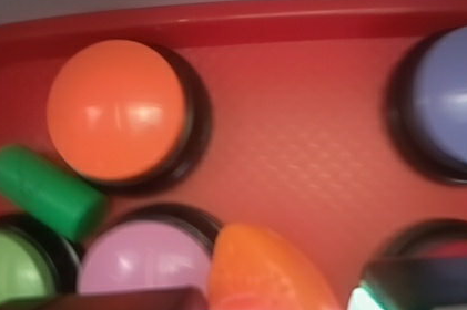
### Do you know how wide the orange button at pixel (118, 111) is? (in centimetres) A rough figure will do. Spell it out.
seven centimetres

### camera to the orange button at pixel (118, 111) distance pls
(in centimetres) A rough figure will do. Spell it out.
seventeen centimetres

